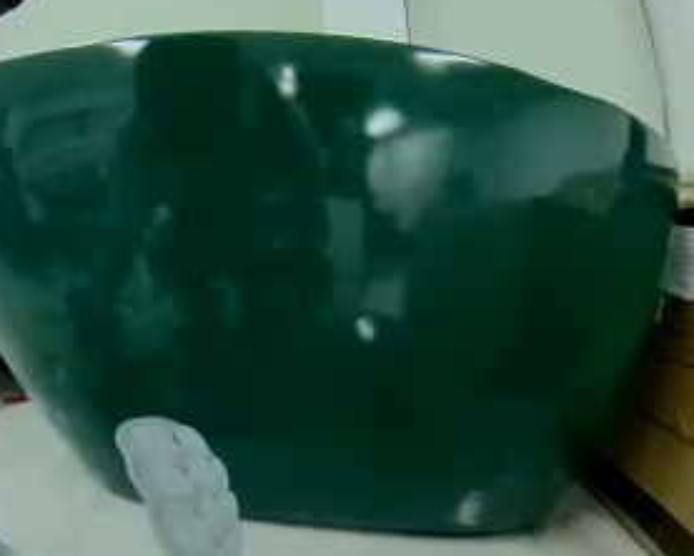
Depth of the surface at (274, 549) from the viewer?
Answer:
~37 cm
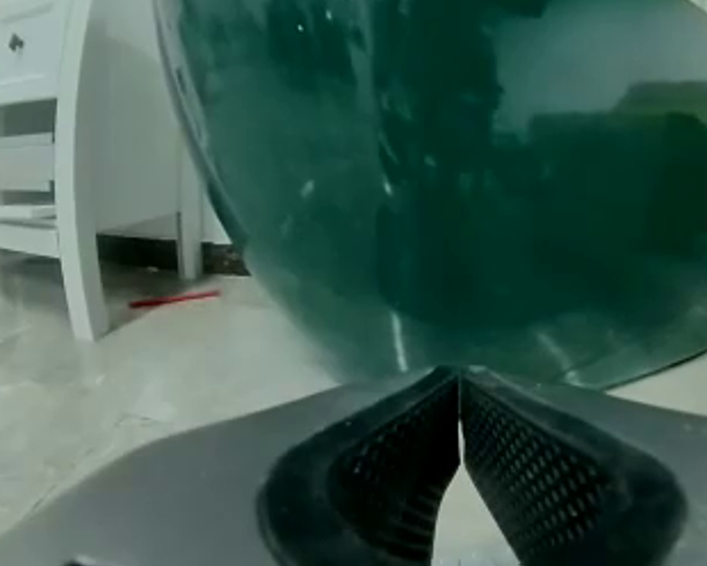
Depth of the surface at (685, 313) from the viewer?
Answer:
~37 cm
